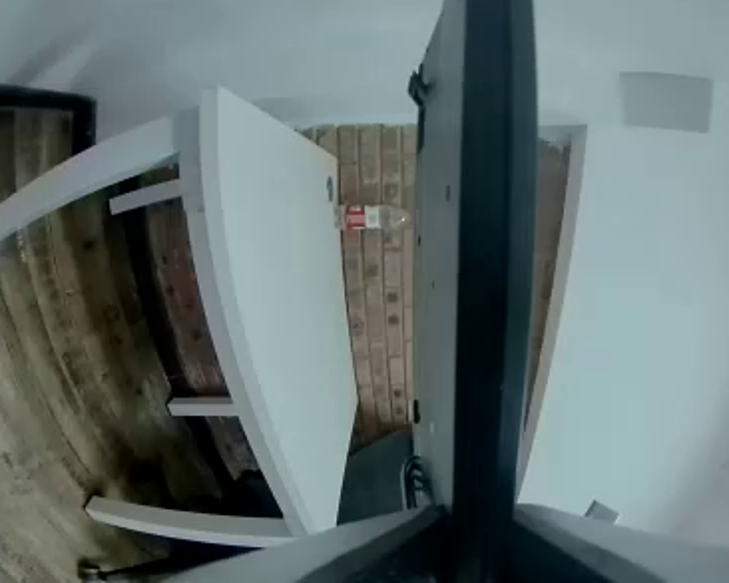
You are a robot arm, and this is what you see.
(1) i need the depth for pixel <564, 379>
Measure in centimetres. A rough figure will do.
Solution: 90 centimetres
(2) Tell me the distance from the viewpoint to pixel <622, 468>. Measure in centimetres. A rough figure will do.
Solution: 97 centimetres
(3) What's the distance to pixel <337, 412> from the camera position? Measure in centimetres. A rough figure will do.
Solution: 86 centimetres
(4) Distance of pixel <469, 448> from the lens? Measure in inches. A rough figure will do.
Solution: 3 inches
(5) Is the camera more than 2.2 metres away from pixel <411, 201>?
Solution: nope
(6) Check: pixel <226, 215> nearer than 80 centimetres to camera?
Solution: yep
